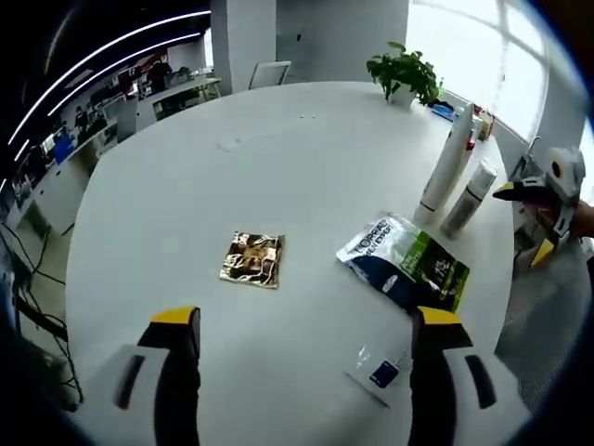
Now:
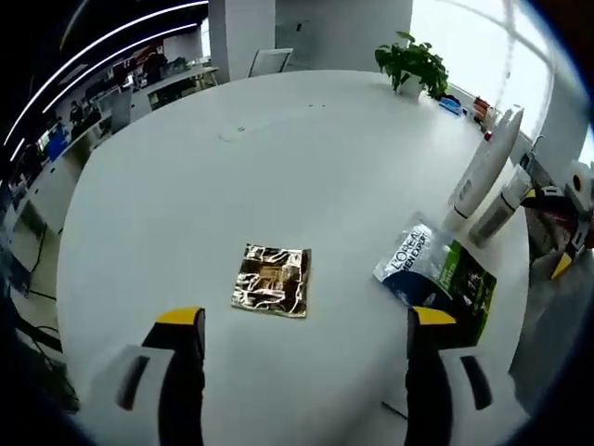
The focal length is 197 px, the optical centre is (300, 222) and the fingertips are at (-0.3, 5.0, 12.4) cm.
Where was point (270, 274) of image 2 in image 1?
[251, 254]
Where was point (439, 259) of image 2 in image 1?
[403, 247]
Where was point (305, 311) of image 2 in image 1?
[277, 283]
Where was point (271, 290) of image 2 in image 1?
[251, 266]
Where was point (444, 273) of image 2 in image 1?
[407, 259]
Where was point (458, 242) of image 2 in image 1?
[427, 233]
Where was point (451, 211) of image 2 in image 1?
[420, 205]
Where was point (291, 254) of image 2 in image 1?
[269, 238]
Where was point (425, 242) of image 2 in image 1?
[390, 231]
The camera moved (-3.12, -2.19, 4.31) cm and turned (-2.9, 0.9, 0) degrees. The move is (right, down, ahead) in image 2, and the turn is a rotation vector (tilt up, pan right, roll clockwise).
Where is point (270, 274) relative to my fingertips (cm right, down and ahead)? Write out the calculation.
Same point in image 1: (251, 254)
Lens distortion: small
Without the rotation = (251, 254) rotated by (2.9, -0.9, 0) degrees = (248, 244)
Parallax in y = 244 − 274 = -30 px
Pixels from centre = 244 − 222 = 22 px
Depth = (focal length × move down − pixels from centre × move ahead) / parallax = (197 × (-2.19) − 22 × 4.31) / (-30) = (-431.43 − 94.82) / (-30) = -526.25 / (-30) = 17.5 cm
Right of the camera ≈ -2.8 cm
Down from the camera ≈ 4.8 cm
Offset = (right, down, depth) − fingertips = (-2.8, 4.8, 17.5) − (-0.3, 5.0, 12.4) = (-2.5, -0.2, 5.1) cm
If I closed now, would that point be between the fingertips? no
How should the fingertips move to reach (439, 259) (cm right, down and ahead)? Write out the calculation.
Same point in image 1: (403, 247)
Lens distortion: too large to triangulate
Estimated depth ≈ 17.5 cm
Right of the camera ≈ 15.3 cm
Down from the camera ≈ 4.1 cm
Offset = (right, down, depth) − fingertips = (15.3, 4.1, 17.5) − (-0.3, 5.0, 12.4) = (15.6, -0.9, 5.1) cm
If I closed now, would that point be between the fingertips? no
